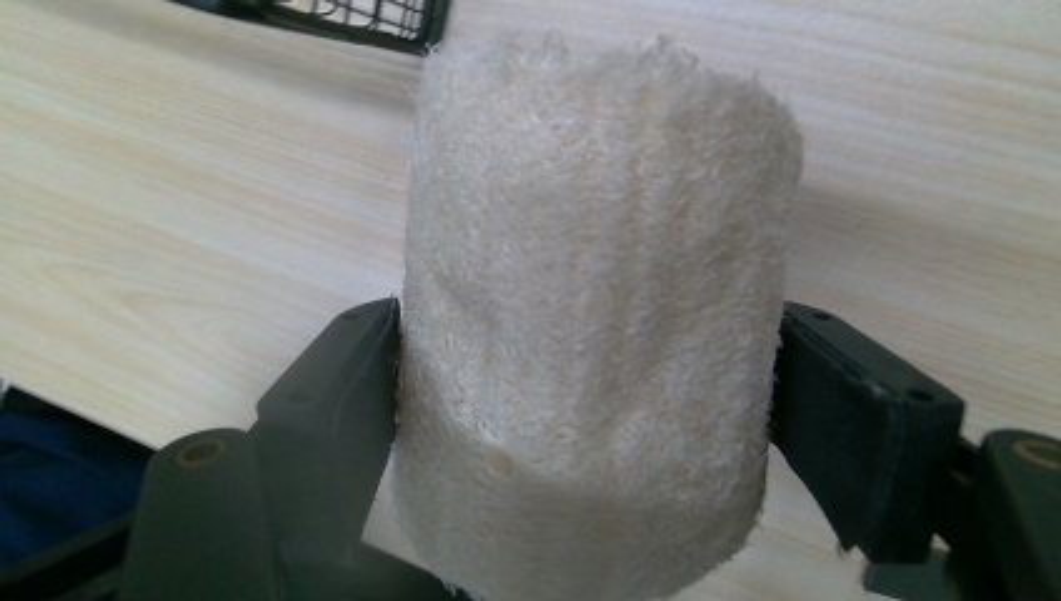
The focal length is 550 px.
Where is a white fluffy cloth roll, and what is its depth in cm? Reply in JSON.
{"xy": [606, 164], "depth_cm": 6.1}
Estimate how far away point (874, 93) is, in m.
0.138
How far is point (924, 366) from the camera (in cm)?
15.3
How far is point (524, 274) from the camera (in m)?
0.067
